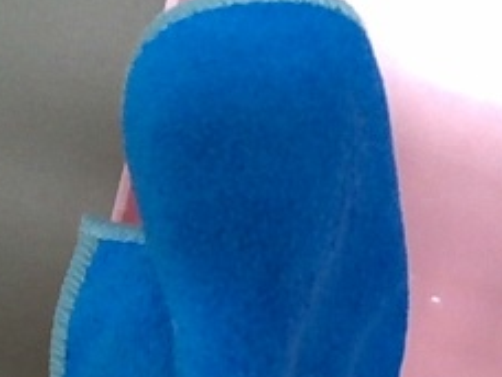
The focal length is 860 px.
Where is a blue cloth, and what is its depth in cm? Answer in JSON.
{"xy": [232, 329], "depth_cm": 16.3}
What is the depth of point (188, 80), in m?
0.18
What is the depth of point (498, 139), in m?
0.35
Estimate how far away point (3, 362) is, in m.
0.39
